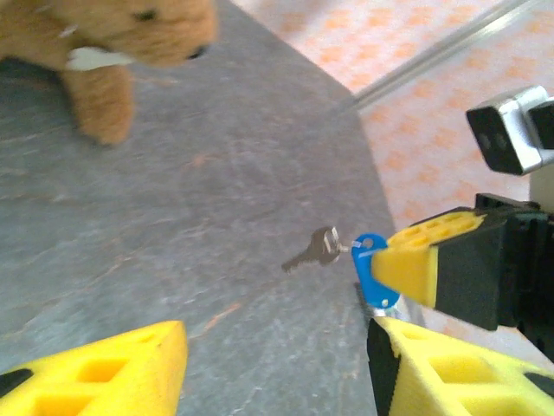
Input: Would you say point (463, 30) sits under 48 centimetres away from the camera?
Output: no
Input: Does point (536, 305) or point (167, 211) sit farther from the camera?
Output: point (167, 211)
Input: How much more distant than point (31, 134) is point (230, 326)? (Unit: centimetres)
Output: 7.9
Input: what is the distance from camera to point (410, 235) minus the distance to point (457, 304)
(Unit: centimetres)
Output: 3.4
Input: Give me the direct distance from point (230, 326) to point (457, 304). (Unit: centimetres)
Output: 22.9
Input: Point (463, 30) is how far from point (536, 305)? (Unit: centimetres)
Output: 81.5
